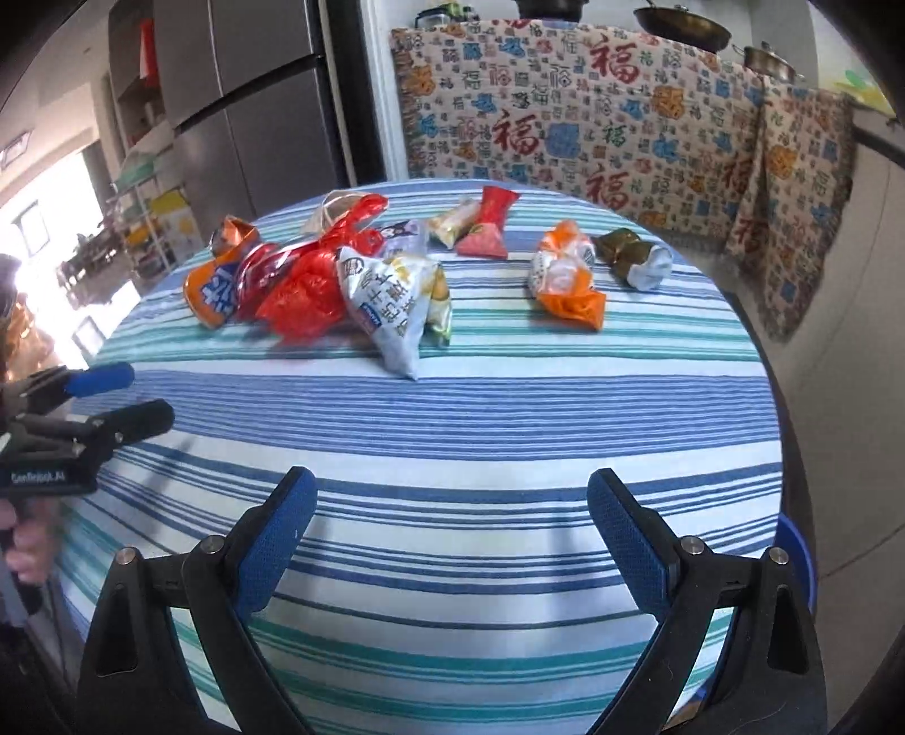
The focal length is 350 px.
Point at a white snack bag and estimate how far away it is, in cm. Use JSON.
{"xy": [396, 306], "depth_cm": 17.1}
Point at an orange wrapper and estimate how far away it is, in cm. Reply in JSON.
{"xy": [566, 277], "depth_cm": 20.2}
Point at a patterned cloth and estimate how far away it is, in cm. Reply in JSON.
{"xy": [594, 125], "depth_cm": 63.1}
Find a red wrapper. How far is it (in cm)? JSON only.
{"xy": [490, 227], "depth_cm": 27.7}
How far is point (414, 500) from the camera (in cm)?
14.5
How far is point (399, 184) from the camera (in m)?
0.481
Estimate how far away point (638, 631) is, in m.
0.094
